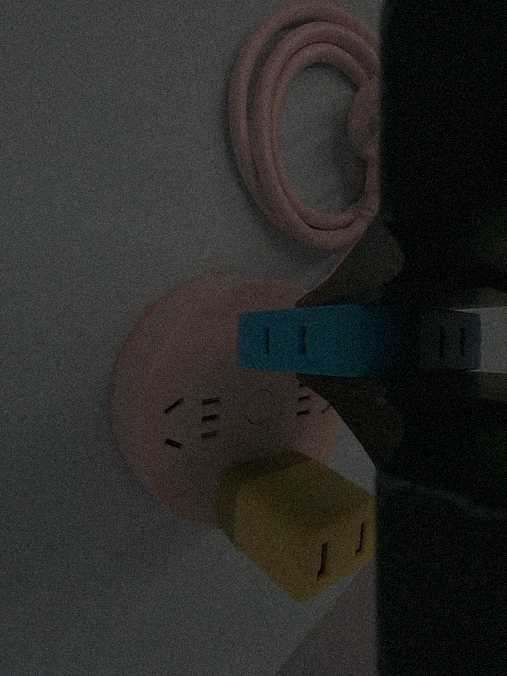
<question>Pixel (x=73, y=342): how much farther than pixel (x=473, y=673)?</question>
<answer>116 mm</answer>
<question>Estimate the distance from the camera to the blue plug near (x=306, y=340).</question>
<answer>103 mm</answer>
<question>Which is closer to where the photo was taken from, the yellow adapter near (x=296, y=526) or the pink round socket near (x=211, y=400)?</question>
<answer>The yellow adapter</answer>
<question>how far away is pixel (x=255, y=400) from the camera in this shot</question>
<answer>162 mm</answer>
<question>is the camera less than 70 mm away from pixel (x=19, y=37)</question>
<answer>No</answer>
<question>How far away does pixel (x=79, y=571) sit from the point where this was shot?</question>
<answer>161 mm</answer>
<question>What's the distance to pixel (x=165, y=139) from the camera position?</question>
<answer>152 mm</answer>
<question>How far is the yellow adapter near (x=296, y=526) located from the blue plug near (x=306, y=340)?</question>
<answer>65 mm</answer>
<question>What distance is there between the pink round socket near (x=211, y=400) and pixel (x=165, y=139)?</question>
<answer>98 mm</answer>
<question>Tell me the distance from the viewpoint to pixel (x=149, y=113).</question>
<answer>147 mm</answer>
